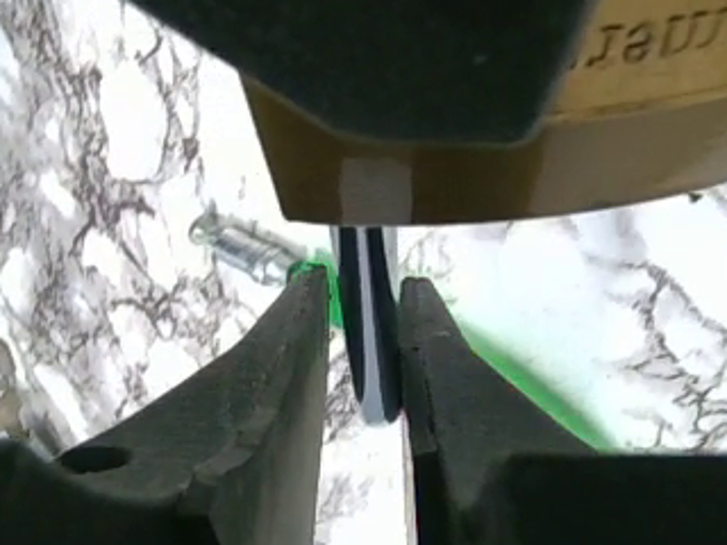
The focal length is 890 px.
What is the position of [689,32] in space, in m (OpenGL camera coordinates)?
(0.027, 0.020, -0.071)

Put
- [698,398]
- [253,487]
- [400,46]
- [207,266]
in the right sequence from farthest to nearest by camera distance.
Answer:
[207,266] → [698,398] → [253,487] → [400,46]

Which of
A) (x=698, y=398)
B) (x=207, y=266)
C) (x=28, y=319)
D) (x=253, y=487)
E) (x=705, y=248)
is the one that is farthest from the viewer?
(x=28, y=319)

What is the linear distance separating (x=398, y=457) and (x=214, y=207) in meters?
0.091

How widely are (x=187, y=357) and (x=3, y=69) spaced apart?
105 mm

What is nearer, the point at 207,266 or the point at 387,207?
the point at 387,207

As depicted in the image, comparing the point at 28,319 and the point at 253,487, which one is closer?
the point at 253,487

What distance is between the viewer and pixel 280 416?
0.090 metres

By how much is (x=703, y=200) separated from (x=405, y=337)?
90 mm

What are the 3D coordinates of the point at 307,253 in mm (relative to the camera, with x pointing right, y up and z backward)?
(-15, 5, -239)

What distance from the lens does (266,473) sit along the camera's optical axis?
8.2 centimetres

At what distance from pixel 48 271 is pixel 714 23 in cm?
27.1

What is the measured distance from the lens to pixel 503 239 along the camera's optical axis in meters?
0.205

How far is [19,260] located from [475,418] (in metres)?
0.258

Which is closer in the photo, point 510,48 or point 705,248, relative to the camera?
point 510,48

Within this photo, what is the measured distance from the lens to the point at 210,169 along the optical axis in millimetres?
240

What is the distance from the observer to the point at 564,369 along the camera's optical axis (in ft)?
0.716

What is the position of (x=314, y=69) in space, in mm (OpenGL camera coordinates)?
(-3, 11, -49)

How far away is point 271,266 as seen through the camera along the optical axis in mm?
238

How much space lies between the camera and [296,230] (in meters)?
0.236

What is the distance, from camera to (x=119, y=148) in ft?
0.829

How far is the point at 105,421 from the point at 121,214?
10.6 centimetres

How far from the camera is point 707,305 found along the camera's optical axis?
18.8cm
